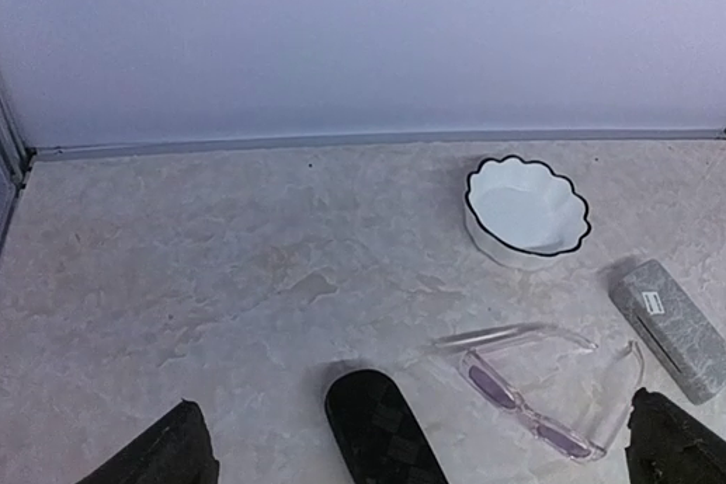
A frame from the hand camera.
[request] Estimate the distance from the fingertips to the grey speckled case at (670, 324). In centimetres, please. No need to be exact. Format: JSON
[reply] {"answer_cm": 44}
